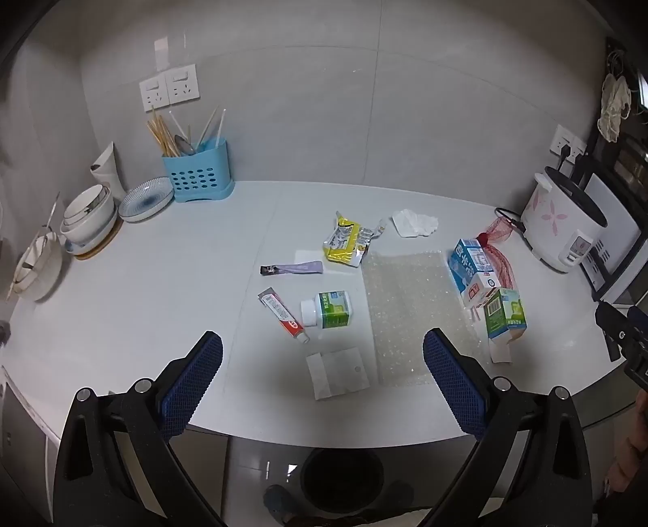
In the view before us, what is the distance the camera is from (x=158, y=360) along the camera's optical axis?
0.301 m

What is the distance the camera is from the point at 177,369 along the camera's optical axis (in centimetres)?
6.8

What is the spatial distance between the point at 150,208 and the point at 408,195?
0.639 m

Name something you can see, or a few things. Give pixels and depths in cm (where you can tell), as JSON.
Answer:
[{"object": "yellow wrapper", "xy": [344, 243], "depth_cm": 43.7}, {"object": "dark bin", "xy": [342, 478]}, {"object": "pill bottle", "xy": [329, 310], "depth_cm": 32.7}, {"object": "bench", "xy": [142, 284], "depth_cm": 38.7}, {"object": "purple sachet", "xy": [298, 268], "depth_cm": 41.4}, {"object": "crumpled tissue", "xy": [415, 223], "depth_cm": 49.0}]

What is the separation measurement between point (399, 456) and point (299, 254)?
1000 mm

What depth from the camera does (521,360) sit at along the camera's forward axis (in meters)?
0.306

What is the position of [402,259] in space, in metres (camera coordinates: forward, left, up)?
(0.441, -0.148, 0.015)

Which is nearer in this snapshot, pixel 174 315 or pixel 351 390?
pixel 351 390

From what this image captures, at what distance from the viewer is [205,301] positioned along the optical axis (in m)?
0.373

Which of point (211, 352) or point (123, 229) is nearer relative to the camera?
point (211, 352)

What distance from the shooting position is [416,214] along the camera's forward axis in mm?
505

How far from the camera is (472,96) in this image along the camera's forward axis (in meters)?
0.377

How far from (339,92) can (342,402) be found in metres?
0.549

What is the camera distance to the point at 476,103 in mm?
387

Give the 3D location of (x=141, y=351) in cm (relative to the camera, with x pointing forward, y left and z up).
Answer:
(30.5, 28.5, -13.3)

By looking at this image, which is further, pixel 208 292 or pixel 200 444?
pixel 200 444

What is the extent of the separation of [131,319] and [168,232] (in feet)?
0.725

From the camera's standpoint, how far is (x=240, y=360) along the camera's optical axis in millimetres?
315
